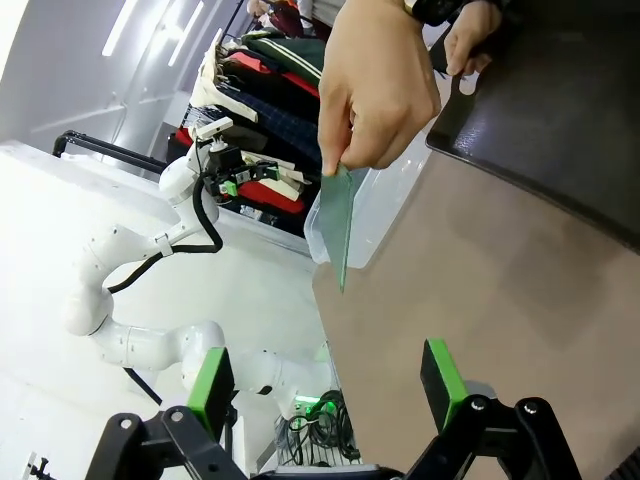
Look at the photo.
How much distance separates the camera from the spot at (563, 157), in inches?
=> Somewhere near 11.5 inches.
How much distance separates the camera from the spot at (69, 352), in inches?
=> Somewhere near 77.9 inches.
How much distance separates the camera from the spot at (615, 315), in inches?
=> Somewhere near 9.3 inches.
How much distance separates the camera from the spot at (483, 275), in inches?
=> Somewhere near 16.5 inches.
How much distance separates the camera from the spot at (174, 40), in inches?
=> Somewhere near 159.4 inches.
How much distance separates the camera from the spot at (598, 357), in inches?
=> Somewhere near 9.4 inches.
